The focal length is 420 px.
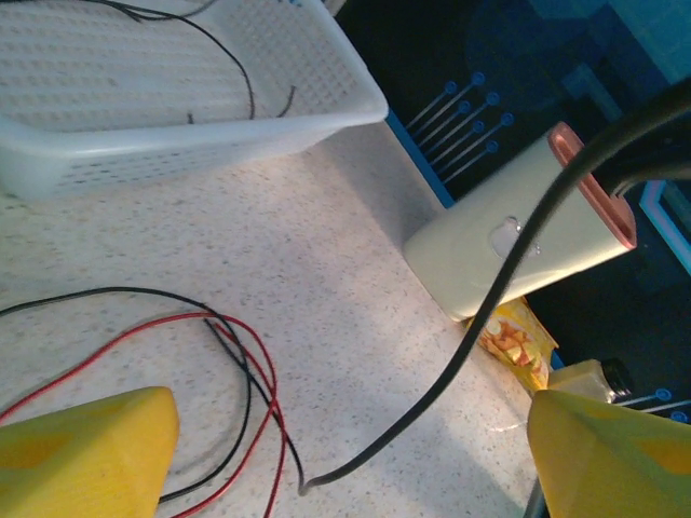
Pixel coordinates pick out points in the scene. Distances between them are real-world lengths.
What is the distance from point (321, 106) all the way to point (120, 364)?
1.033 ft

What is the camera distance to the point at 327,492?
300 millimetres

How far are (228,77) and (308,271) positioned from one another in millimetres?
229

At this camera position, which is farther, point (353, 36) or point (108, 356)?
point (353, 36)

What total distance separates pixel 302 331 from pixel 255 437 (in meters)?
0.096

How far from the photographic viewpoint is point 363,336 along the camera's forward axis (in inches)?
15.64

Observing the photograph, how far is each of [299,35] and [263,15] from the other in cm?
4.9

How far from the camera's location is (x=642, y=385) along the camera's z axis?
597 mm

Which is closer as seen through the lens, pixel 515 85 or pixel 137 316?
pixel 137 316

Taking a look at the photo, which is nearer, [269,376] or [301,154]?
[269,376]

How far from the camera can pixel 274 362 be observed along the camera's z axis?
32.5 cm

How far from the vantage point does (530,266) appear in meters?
0.417

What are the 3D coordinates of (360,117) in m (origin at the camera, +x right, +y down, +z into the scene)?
(0.013, -0.126, 0.374)

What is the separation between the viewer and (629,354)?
0.595 m

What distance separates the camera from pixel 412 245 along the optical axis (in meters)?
0.494

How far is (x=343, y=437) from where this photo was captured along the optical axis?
331mm

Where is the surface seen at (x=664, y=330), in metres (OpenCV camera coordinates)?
(0.431, 0.098, 0.562)

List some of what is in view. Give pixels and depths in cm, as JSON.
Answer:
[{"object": "white basket", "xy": [215, 128], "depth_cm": 25.3}]
